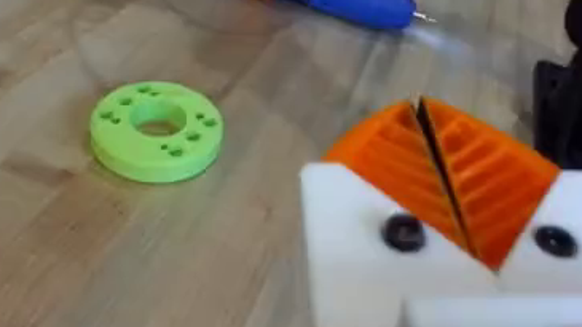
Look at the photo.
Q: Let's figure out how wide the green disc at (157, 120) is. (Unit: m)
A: 0.085 metres.
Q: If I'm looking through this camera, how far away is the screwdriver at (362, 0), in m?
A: 0.572 metres.
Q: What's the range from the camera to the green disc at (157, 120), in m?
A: 0.416 metres.
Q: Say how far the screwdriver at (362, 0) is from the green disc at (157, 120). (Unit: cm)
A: 25.6 centimetres.
